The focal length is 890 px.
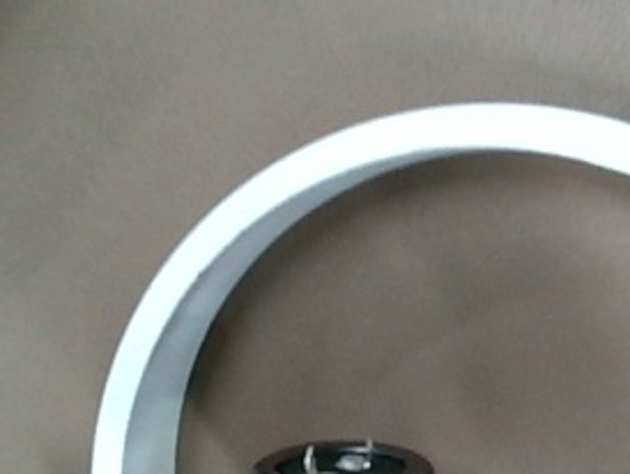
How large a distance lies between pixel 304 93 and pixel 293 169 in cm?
2.8

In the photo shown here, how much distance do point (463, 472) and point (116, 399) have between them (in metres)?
0.072

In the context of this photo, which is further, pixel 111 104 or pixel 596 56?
pixel 111 104

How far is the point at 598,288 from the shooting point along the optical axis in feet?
0.549

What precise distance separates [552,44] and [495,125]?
0.027 meters

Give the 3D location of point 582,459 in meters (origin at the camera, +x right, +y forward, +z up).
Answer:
(0.053, 0.171, -0.044)

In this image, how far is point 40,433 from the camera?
0.220 metres

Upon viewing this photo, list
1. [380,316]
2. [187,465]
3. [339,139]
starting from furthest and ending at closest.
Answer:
[187,465] → [380,316] → [339,139]

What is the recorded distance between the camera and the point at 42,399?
219 millimetres

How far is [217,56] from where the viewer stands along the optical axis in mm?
193

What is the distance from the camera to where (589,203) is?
6.57 inches

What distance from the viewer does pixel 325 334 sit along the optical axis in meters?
0.190

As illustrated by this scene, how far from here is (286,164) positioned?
166 millimetres

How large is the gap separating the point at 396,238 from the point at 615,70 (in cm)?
5.4

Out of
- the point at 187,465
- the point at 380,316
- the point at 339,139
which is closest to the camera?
the point at 339,139

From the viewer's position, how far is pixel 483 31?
0.172 m

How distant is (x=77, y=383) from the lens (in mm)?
215

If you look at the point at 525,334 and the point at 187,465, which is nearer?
the point at 525,334

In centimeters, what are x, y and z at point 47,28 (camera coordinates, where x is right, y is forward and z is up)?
(-5.9, 20.8, 4.6)

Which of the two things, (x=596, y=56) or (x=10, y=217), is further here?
(x=10, y=217)

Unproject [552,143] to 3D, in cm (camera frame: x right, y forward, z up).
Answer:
(4.1, 15.0, 1.6)

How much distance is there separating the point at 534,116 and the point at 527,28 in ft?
0.087
